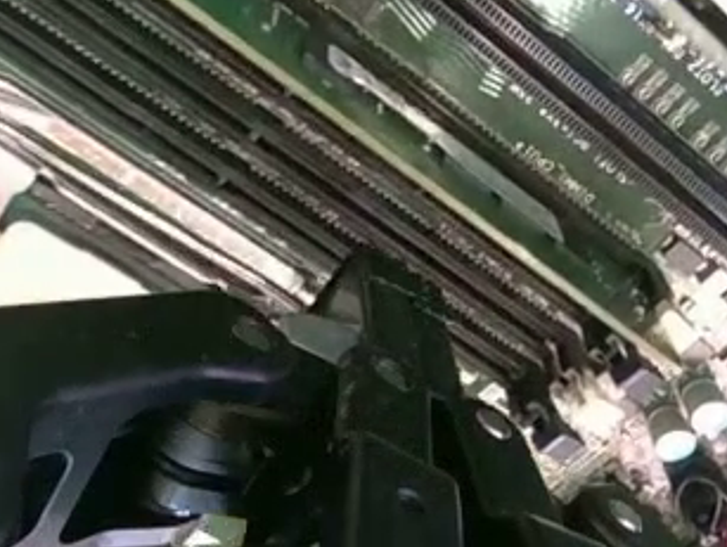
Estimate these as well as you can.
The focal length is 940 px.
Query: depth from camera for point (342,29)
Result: 15.6cm
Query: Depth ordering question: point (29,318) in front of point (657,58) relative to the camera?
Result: Yes
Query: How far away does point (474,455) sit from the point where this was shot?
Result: 11.7cm
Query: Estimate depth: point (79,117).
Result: 16.3cm
